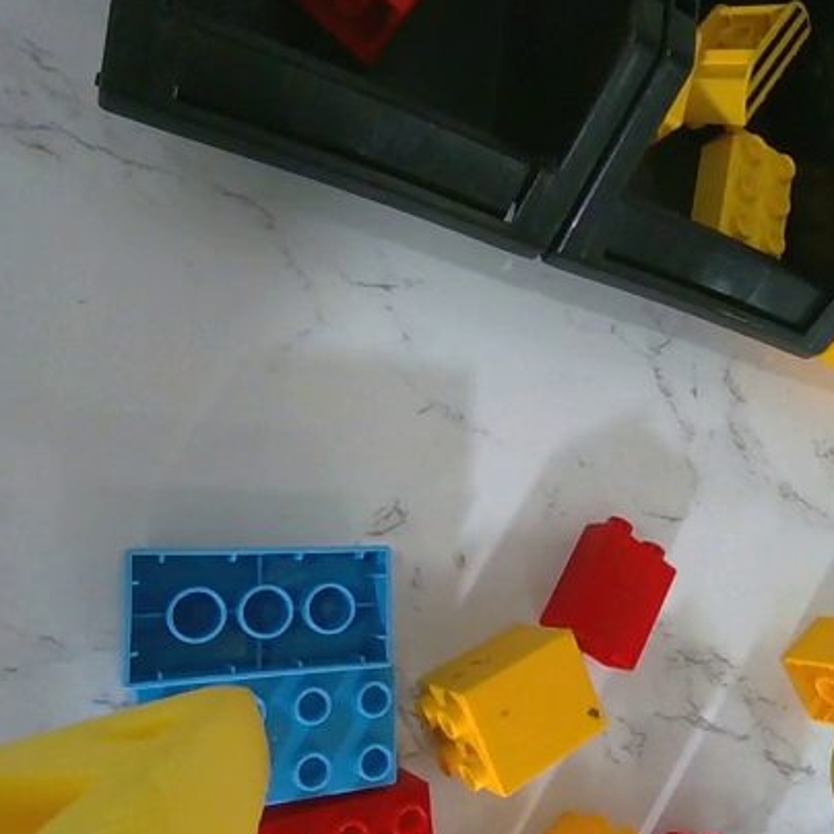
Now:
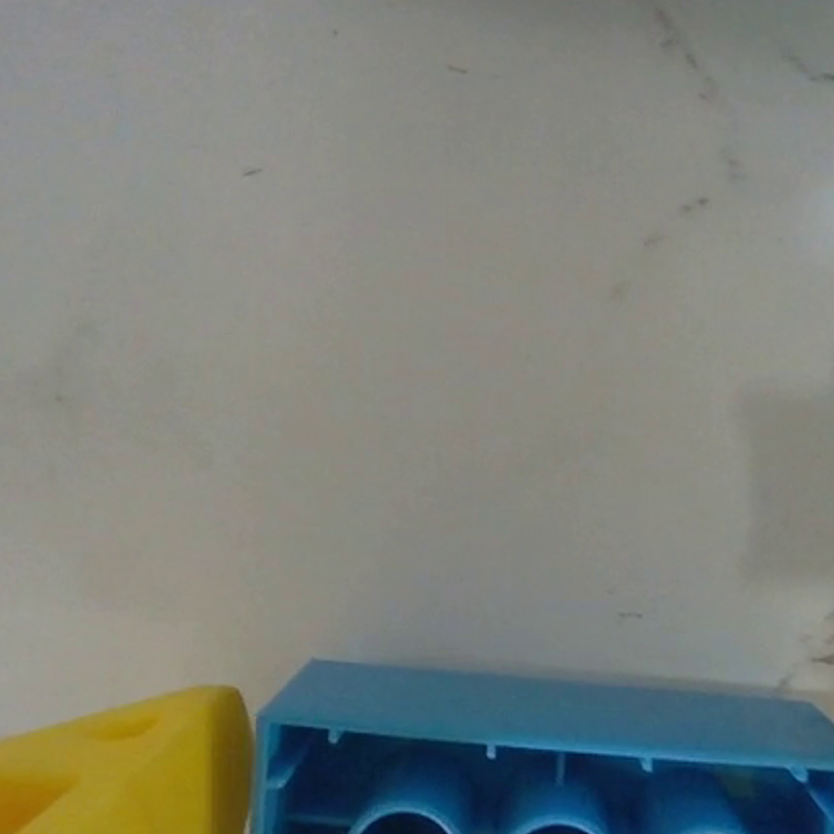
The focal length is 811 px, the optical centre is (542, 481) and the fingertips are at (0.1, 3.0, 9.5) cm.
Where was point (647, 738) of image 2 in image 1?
[299, 546]
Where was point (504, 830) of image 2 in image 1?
[241, 595]
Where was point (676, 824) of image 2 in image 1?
[314, 584]
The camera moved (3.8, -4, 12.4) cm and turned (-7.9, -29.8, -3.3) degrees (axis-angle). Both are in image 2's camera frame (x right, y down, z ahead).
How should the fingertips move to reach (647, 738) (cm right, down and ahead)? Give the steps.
In image 1: (299, 546)
Lens distortion: small
Corrected for the turn = (299, 546) rotated by (7.9, 29.8, 3.3) degrees = (732, 430)
Parallax in y = 430 - 738 = -308 px
Pixels from centre = 430 - 481 = -51 px
Depth = (focal length * move down - pixels from centre * move ahead) / parallax = (811 * (-4) - (-51) * 12.4) / (-308) = (-3244 - (-632.4)) / (-308) = -2611.6 / (-308) = 8.5 cm
Right of the camera = (x - centre x) * depth / focal length = (647 - 542) * 8.5 / 811 = 1.1 cm
Down from the camera = (y - centre y) * depth / focal length = (738 - 481) * 8.5 / 811 = 2.7 cm
Offset = (right, down, depth) - fingertips = (1.1, 2.7, 8.5) - (0.1, 3.0, 9.5) = (1.0, -0.3, -1.0) cm
Between the fingers? yes
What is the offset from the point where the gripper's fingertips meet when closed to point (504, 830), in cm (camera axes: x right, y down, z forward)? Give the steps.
In image 1: (241, 595)
Lens distortion: small
Corrected for the turn = (241, 595) rotated by (7.9, 29.8, 3.3) degrees = (675, 473)
Parallax in y = 473 - 830 = -357 px
Pixels from centre = 473 - 481 = -8 px
Depth = (focal length * move down - pixels from centre * move ahead) / parallax = (811 * (-4) - (-8) * 12.4) / (-357) = (-3244 - (-99.2)) / (-357) = -3144.8 / (-357) = 8.8 cm
Right of the camera = (x - centre x) * depth / focal length = (504 - 542) * 8.8 / 811 = -0.4 cm
Down from the camera = (y - centre y) * depth / focal length = (830 - 481) * 8.8 / 811 = 3.8 cm
Offset = (right, down, depth) - fingertips = (-0.4, 3.8, 8.8) - (0.1, 3.0, 9.5) = (-0.5, 0.8, -0.7) cm
Between the fingers? yes
